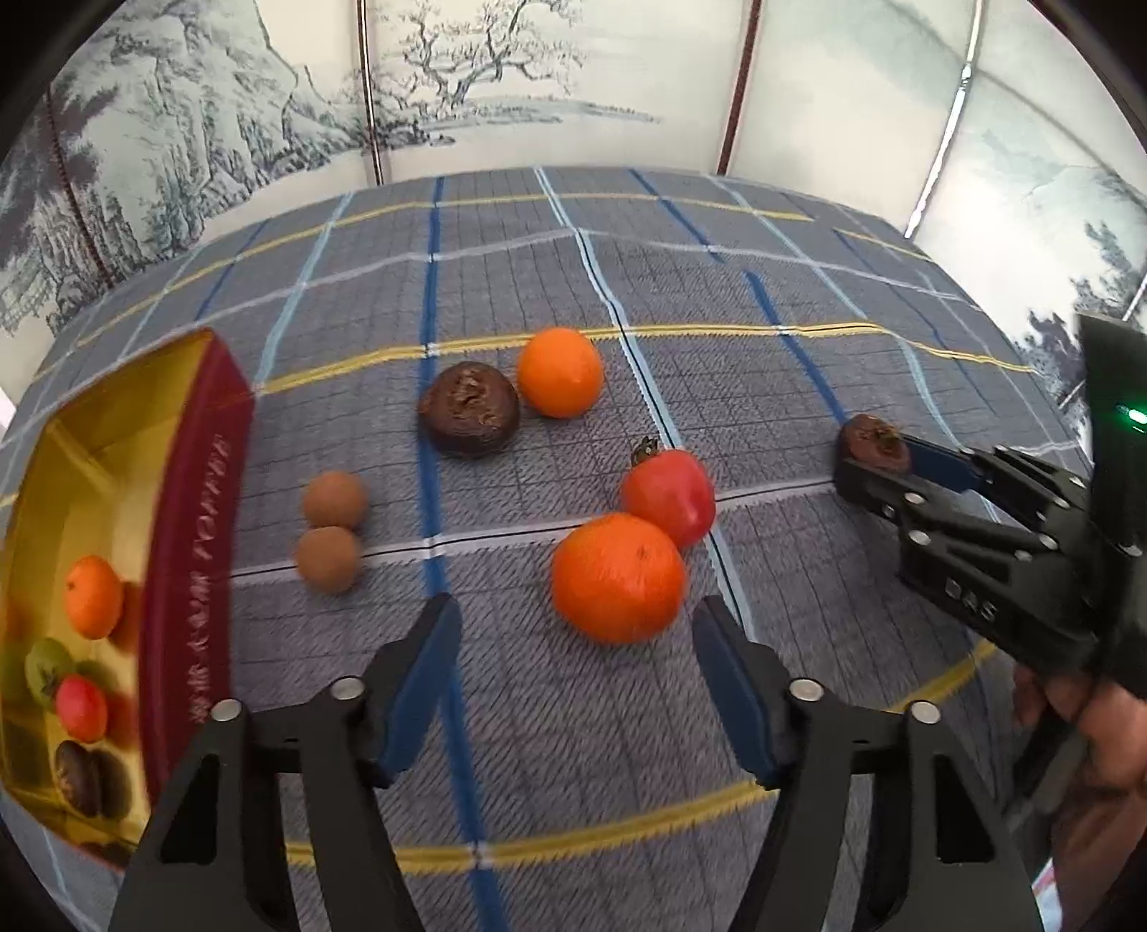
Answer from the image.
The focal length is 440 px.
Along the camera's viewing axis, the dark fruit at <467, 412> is 6.4 inches out.
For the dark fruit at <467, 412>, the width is 1.5 inches.
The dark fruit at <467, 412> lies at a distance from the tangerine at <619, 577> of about 3.4 inches.
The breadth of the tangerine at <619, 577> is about 1.6 inches.
